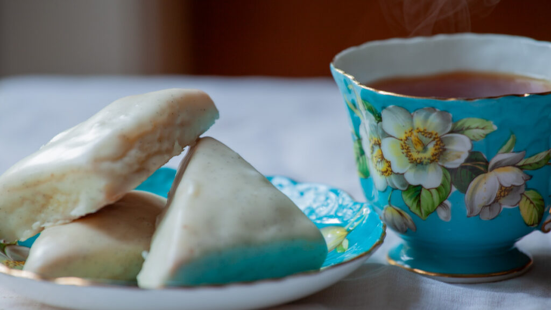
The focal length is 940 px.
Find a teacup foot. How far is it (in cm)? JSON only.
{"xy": [461, 263], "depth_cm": 34.0}
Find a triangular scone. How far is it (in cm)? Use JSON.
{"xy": [227, 226], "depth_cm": 29.3}
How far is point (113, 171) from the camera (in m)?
0.31
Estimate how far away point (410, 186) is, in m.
0.34
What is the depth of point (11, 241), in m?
0.33
